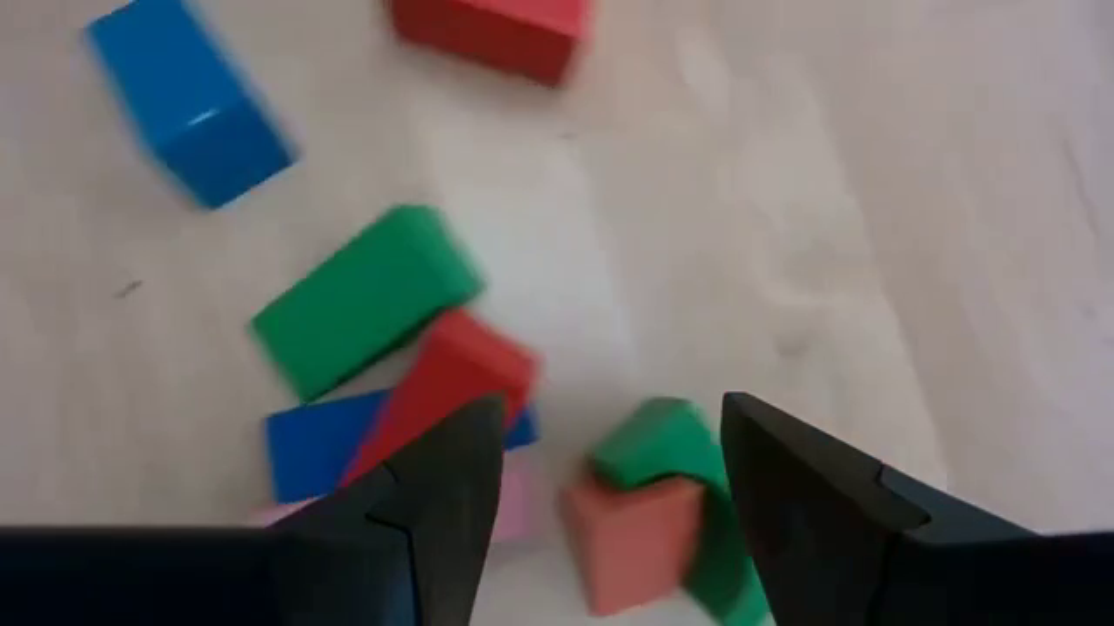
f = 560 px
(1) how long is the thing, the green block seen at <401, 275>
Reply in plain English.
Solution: 2.5 in.
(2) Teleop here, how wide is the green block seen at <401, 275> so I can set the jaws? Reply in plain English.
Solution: Looks like 1.2 in.
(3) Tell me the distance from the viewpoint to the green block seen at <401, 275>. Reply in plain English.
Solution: About 6.0 in.
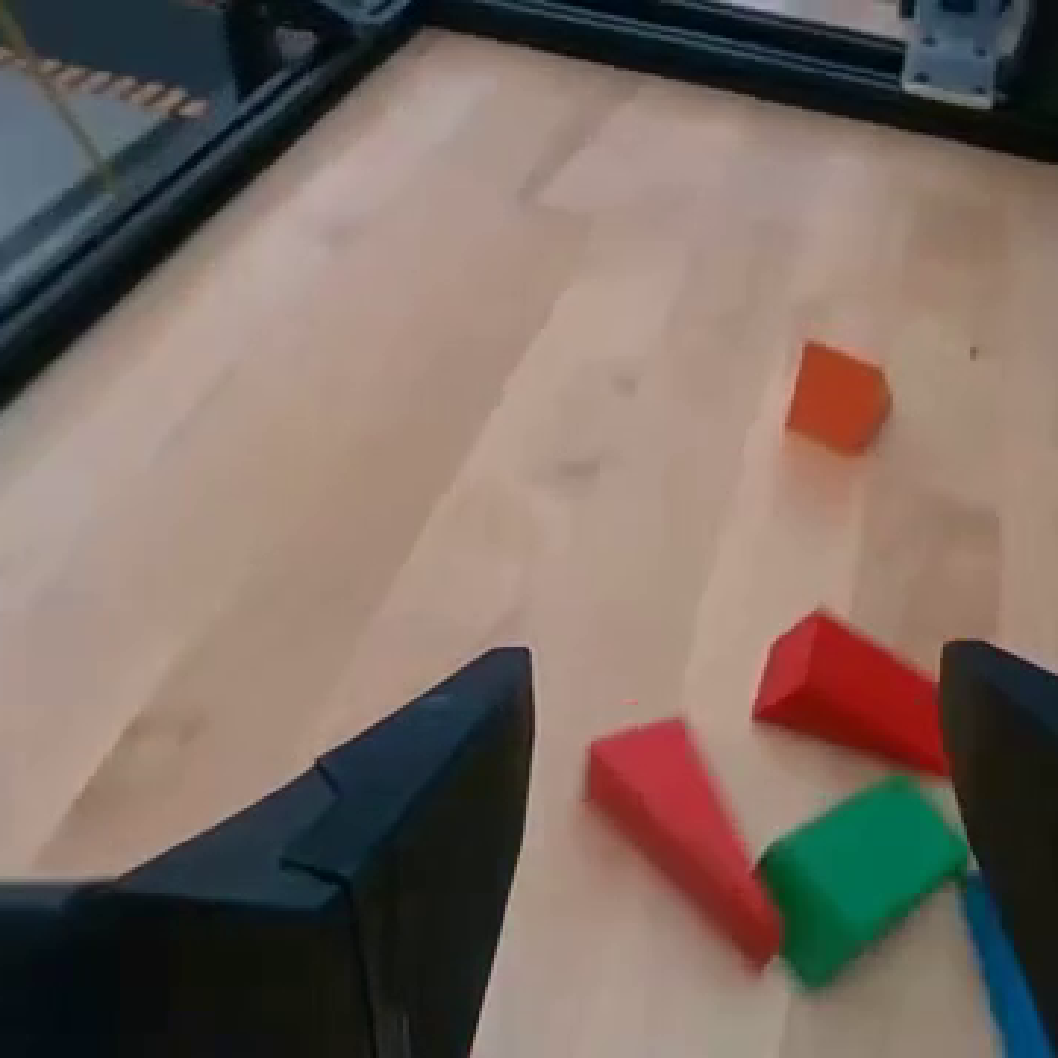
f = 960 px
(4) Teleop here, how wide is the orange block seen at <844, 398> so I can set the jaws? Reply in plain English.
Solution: Looks like 1.4 in.
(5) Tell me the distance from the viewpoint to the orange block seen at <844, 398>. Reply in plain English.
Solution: About 13.5 in.
